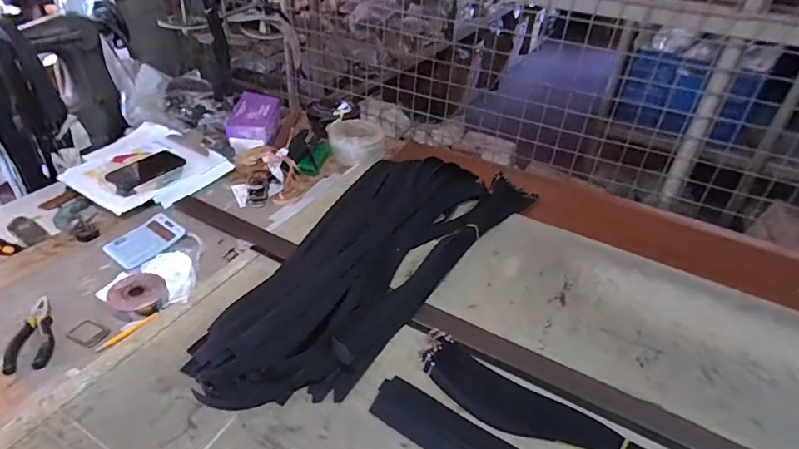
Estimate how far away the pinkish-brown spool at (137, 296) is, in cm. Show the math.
Edges: (106, 296), (168, 296)
Real span: about 11.2 cm
Span in pixels = 168 - 106 = 62 px
Focal length: about 480 px
Depth = focal length * real span / span in pixels = 480 * 11.2 / 62 = 86.7 cm
